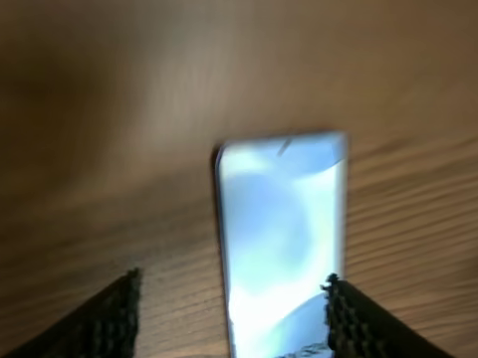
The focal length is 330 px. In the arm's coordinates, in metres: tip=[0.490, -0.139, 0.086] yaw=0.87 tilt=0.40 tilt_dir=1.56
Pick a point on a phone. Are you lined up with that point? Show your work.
Phone: at (281, 229)
Going straight down, the gripper lands at: (184, 210)
Error right in the picture ≈ 0.055 m
Error up in the picture ≈ -0.014 m
Picture right, in the arm's axes = (cos(yaw), sin(yaw)) = (cos(0.87), sin(0.87)) = (0.645, 0.764)
Picture up, in the arm's axes = (-sin(yaw), cos(yaw)) = (-0.764, 0.645)
Move = error right * picture right + error up * picture up = 0.055 * (0.645, 0.764) + (-0.014) * (-0.764, 0.645) = (0.046, 0.033) m
Goal = tip + move = (0.490, -0.139) + (0.046, 0.033) = (0.536, -0.106) m
Distance to move = sqrt(0.046^2 + 0.033^2) = 0.057 m
Lined up (within 0.02 m)? 0.057 >= 0.02, so no
